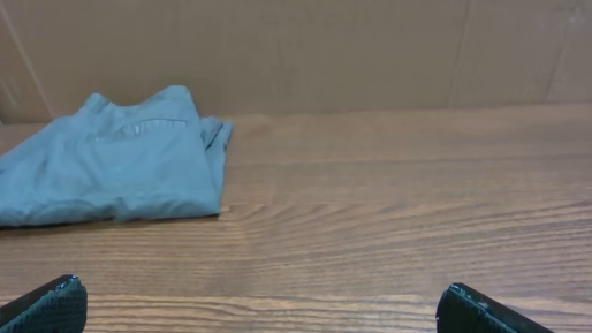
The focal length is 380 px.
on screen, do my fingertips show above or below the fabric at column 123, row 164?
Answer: below
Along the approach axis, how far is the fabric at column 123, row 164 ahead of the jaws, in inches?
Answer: 12.7in
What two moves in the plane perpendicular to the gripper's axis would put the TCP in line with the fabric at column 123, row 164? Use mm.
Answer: left by 165mm, then down by 118mm
